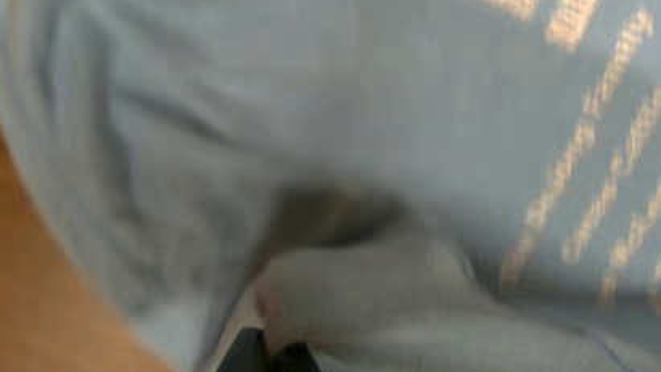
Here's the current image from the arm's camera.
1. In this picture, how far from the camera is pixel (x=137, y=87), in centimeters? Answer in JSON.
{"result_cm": 18.4}
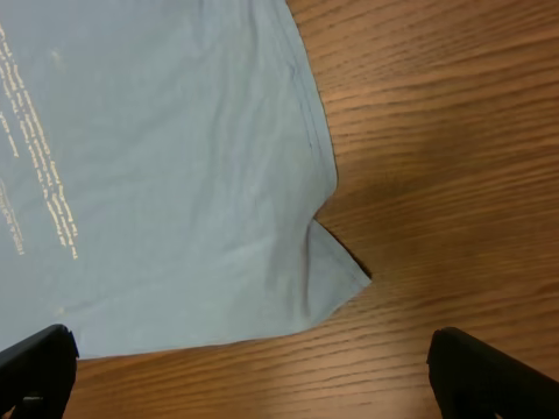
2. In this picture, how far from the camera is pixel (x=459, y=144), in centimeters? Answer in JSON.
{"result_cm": 26.8}
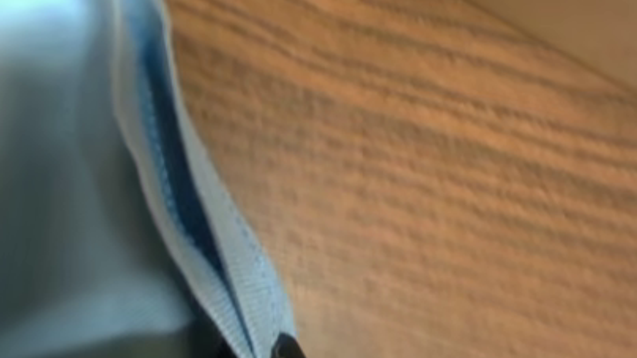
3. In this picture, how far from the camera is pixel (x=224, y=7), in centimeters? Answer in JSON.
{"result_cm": 11.7}
